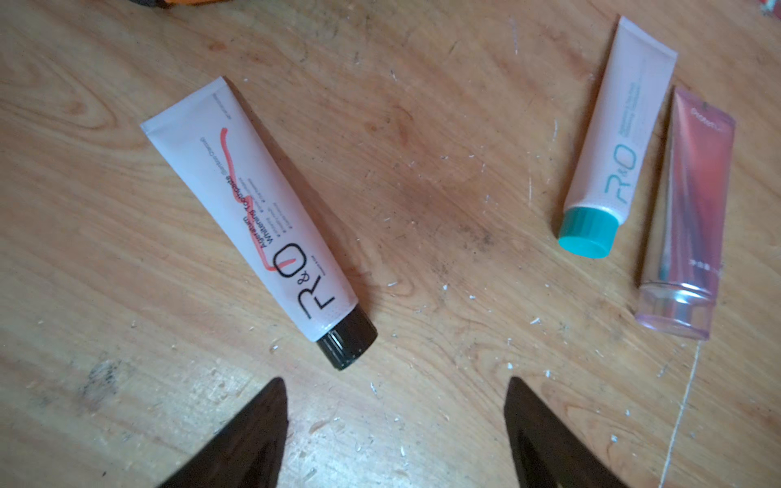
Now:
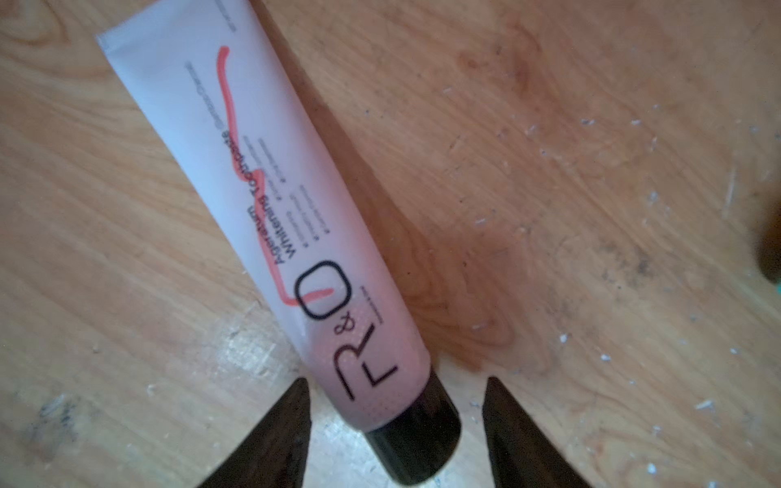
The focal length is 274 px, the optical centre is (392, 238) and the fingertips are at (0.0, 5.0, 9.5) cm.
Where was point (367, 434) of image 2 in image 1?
[319, 341]
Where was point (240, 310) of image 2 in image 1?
[235, 288]
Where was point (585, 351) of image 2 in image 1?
[459, 294]
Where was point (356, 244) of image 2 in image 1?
[307, 233]
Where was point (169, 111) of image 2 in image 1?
[190, 166]
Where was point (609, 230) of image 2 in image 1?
[464, 219]
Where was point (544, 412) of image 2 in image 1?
[438, 336]
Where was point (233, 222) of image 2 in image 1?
[233, 226]
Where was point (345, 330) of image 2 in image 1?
[304, 281]
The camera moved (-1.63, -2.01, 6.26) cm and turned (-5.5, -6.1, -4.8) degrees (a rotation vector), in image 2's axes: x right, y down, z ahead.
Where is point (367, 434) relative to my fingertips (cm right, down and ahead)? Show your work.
In image 1: (319, 341)
Lens distortion: small
Corrected for the turn = (319, 341) rotated by (5.5, 6.1, 4.8) degrees = (344, 305)
Disparity in y = 305 - 434 = -129 px
Pixels from centre = 305 - 238 = 67 px
Depth = (focal length * move down - pixels from centre * move ahead) / disparity = (274 * (-2.01) - 67 * 6.26) / (-129) = (-550.74 - 419.42) / (-129) = -970.16 / (-129) = 7.5 cm
Right of the camera ~ -0.7 cm
Down from the camera ~ 5.1 cm
From the fingertips = (right, down, depth) - fingertips = (-0.7, 5.1, 7.5) - (0.0, 5.0, 9.5) = (-0.7, 0.1, -2.0) cm
Between the fingers? yes
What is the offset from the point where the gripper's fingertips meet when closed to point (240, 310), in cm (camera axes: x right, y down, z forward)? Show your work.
In image 1: (235, 288)
Lens distortion: small
Corrected for the turn = (235, 288) rotated by (5.5, 6.1, 4.8) degrees = (271, 248)
Disparity in y = 248 - 310 = -62 px
Pixels from centre = 248 - 238 = 10 px
Depth = (focal length * move down - pixels from centre * move ahead) / disparity = (274 * (-2.01) - 10 * 6.26) / (-62) = (-550.74 - 62.6) / (-62) = -613.34 / (-62) = 9.9 cm
Right of the camera = (x - centre x) * depth / focal length = (240 - 392) * 9.9 / 274 = -5.5 cm
Down from the camera = (y - centre y) * depth / focal length = (310 - 238) * 9.9 / 274 = 2.6 cm
From the fingertips = (right, down, depth) - fingertips = (-5.5, 2.6, 9.9) - (0.0, 5.0, 9.5) = (-5.5, -2.4, 0.4) cm
Between the fingers? no
